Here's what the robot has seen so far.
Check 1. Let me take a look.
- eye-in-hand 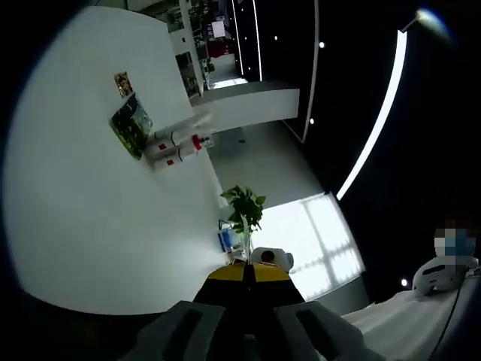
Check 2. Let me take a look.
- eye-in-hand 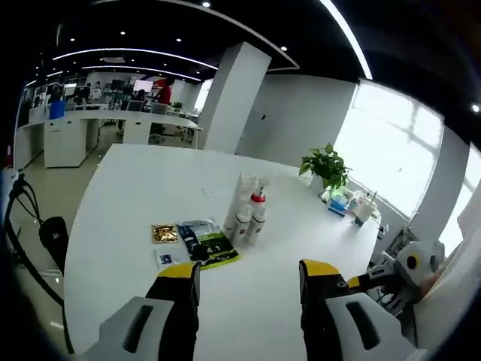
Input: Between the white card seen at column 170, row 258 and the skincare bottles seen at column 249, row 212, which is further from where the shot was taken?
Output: I'd go with the skincare bottles.
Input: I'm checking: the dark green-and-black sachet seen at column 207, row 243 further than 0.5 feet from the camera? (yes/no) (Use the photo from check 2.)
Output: Yes.
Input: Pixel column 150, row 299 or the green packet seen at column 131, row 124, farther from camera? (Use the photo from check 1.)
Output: The green packet seen at column 131, row 124, I'd say.
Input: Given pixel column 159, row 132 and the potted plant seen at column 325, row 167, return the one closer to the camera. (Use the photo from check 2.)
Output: The potted plant seen at column 325, row 167 sits closer.
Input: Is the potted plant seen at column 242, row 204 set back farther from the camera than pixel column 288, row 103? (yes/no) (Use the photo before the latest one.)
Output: No.
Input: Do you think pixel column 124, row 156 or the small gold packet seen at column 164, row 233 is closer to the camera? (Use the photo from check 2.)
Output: The small gold packet seen at column 164, row 233 is in front.
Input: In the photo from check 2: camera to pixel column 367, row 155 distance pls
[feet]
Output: Somewhere near 6.1 feet.
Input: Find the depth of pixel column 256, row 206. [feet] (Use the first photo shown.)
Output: Pixel column 256, row 206 sits about 4.0 feet away.
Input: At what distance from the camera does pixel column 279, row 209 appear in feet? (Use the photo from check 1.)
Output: It's 9.0 feet away.
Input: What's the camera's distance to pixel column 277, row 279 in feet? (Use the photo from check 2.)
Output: The camera is 1.1 feet from pixel column 277, row 279.
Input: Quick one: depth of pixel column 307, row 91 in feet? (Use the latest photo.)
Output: Roughly 8.1 feet.
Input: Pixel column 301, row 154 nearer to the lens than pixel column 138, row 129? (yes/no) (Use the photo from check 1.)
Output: No.
